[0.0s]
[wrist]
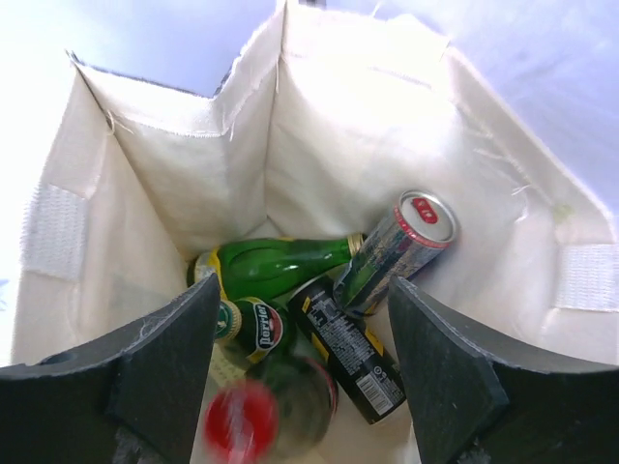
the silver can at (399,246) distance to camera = 28.2 cm.
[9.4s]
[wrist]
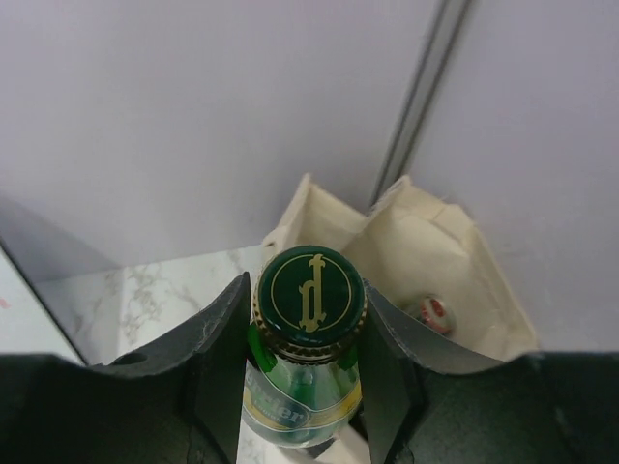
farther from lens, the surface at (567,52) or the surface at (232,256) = The surface at (232,256).
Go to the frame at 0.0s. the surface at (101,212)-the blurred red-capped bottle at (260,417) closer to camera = The blurred red-capped bottle at (260,417).
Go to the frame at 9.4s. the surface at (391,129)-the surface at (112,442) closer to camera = The surface at (112,442).
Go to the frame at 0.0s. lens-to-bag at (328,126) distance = 27.4 cm.
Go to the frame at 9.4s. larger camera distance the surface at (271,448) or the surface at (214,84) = The surface at (271,448).
